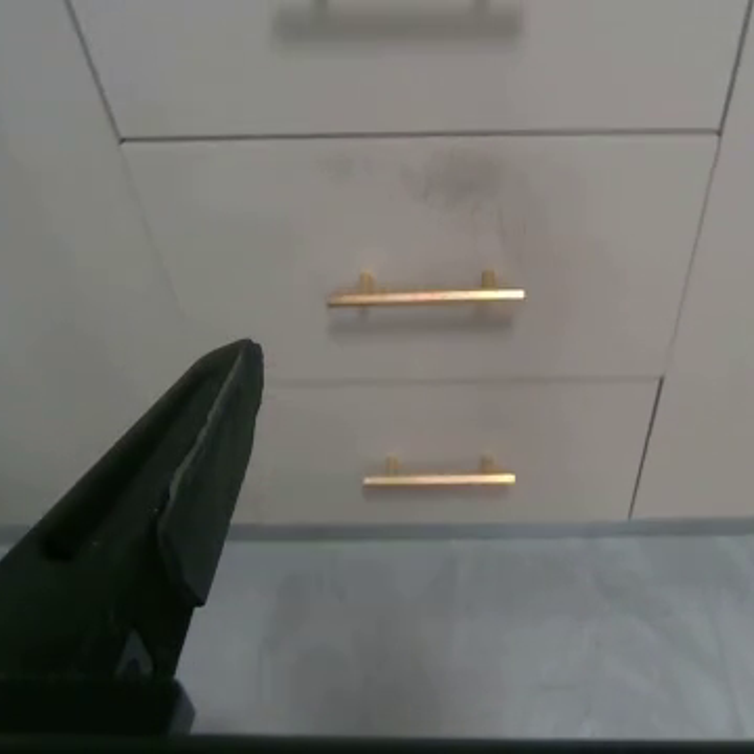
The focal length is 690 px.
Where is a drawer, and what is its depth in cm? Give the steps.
Position in the image: (214, 65)
Edge pixels: (97, 69), (732, 69)
Size in the image = 732 − 97 = 635 px
Actual size ≈ 39.6 cm
Distance from the camera = focal length × actual size / size in the image = 690 × 39.6 / 635 = 43.0 cm
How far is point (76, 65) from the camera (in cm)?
42.2
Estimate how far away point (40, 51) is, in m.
0.41
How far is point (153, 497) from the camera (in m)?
0.10
